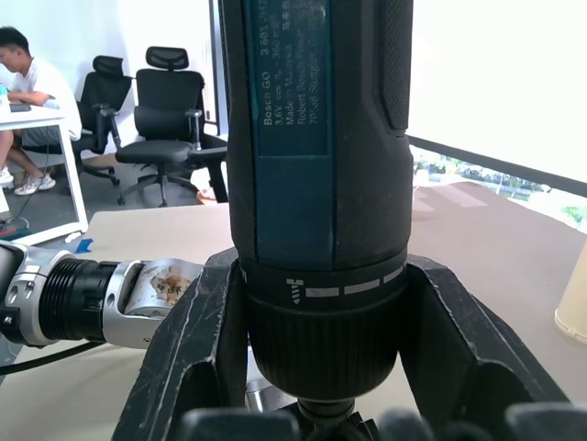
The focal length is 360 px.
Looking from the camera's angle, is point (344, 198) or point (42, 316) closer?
point (344, 198)

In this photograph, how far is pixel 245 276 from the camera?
0.254 feet

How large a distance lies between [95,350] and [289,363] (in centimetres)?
31.5

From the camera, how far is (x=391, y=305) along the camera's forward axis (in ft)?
0.246

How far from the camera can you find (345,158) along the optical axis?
0.064 meters

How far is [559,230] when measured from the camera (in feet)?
1.926

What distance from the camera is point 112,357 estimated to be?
1.042 feet

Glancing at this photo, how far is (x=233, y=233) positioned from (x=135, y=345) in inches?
8.50

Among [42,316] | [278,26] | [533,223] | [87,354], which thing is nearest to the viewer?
[278,26]

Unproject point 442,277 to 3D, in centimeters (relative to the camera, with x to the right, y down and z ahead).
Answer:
(3.1, 1.2, 7.3)

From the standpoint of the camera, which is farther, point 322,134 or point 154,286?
point 154,286

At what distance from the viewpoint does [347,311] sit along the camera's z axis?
0.071 metres

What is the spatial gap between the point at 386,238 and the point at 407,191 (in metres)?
0.011

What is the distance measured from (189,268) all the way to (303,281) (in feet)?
0.692

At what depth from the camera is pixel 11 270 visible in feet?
0.805

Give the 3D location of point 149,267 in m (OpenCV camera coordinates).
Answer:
(-0.105, 0.037, 0.258)

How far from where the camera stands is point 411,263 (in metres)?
0.082

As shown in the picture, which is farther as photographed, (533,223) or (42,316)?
(533,223)

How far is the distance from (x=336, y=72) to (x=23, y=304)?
0.271 metres

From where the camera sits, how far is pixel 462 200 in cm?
71.7

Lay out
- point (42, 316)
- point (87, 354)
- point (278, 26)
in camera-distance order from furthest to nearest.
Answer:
point (87, 354)
point (42, 316)
point (278, 26)

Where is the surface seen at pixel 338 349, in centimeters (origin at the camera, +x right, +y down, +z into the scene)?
(0.9, 2.7, 7.4)

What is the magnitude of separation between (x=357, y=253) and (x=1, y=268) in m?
0.273
